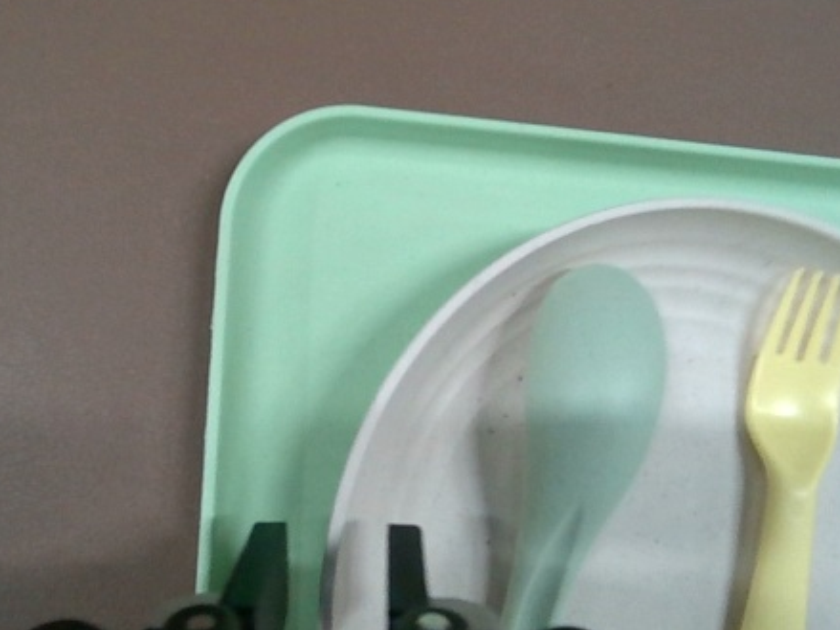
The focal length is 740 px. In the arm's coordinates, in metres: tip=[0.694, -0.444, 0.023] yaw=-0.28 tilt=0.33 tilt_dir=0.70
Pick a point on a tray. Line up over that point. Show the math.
Tray: pixel (362, 211)
Spot straight below the gripper: (336, 597)
Offset right in the image: about 0.009 m
Offset up in the image: about 0.095 m
Image right, in the arm's axes = (cos(yaw), sin(yaw)) = (cos(-0.28), sin(-0.28)) = (0.961, -0.276)
Image up, in the arm's axes = (-sin(yaw), cos(yaw)) = (0.276, 0.961)
Move = offset right * image right + offset up * image up = 0.009 * (0.961, -0.276) + 0.095 * (0.276, 0.961) = (0.035, 0.089) m
Goal = tip + move = (0.694, -0.444) + (0.035, 0.089) = (0.729, -0.355) m
Distance to move = sqrt(0.035^2 + 0.089^2) = 0.096 m
Lined up before moving (within 0.02 m)? 0.096 >= 0.02, so no
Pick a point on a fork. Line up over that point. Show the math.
Fork: pixel (795, 385)
Spot straight below the gripper: (336, 597)
Offset right in the image: about 0.128 m
Offset up in the image: about 0.047 m
Image right, in the arm's axes = (cos(yaw), sin(yaw)) = (cos(-0.28), sin(-0.28)) = (0.961, -0.276)
Image up, in the arm's axes = (-sin(yaw), cos(yaw)) = (0.276, 0.961)
Move = offset right * image right + offset up * image up = 0.128 * (0.961, -0.276) + 0.047 * (0.276, 0.961) = (0.136, 0.010) m
Goal = tip + move = (0.694, -0.444) + (0.136, 0.010) = (0.830, -0.434) m
Distance to move = sqrt(0.136^2 + 0.010^2) = 0.136 m
Lined up before moving (within 0.02 m)? 0.136 >= 0.02, so no
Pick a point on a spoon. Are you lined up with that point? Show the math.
Spoon: pixel (596, 374)
Spot straight below the gripper: (336, 597)
Offset right in the image: about 0.067 m
Offset up in the image: about 0.050 m
Image right, in the arm's axes = (cos(yaw), sin(yaw)) = (cos(-0.28), sin(-0.28)) = (0.961, -0.276)
Image up, in the arm's axes = (-sin(yaw), cos(yaw)) = (0.276, 0.961)
Move = offset right * image right + offset up * image up = 0.067 * (0.961, -0.276) + 0.050 * (0.276, 0.961) = (0.078, 0.030) m
Goal = tip + move = (0.694, -0.444) + (0.078, 0.030) = (0.772, -0.414) m
Distance to move = sqrt(0.078^2 + 0.030^2) = 0.084 m
Lined up (within 0.02 m)? 0.084 >= 0.02, so no
